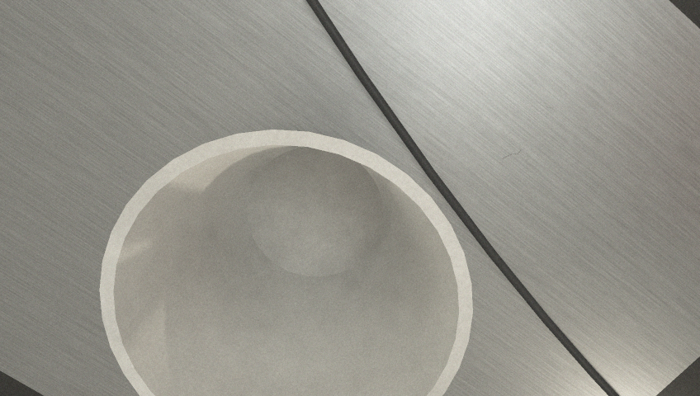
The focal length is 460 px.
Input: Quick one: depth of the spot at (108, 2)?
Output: 6.2 inches
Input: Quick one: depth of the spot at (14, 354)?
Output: 7.6 inches
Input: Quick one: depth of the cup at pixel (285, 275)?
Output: 6.9 inches
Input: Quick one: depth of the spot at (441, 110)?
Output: 6.5 inches
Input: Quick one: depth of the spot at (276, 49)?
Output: 6.3 inches
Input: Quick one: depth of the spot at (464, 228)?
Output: 6.9 inches
